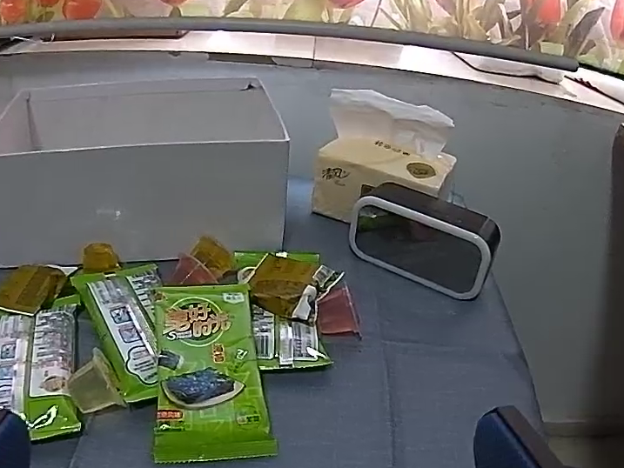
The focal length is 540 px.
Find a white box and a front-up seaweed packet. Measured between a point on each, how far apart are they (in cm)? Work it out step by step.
White box: at (143, 170), depth ≈ 45.2 cm
Front-up seaweed packet: at (211, 413), depth ≈ 33.2 cm
Difference in the image plane ≈ 18.7 cm
Depth difference = 45.2 - 33.2 = 12.0 cm
Total distance = √(difference in the image plane² + depth difference²) = √(18.7² + 12.0²) = 22.2 cm
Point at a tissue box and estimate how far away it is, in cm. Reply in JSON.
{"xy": [351, 166], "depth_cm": 52.8}
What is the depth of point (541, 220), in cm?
73.2
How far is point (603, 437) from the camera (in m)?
0.997
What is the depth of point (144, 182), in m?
0.458
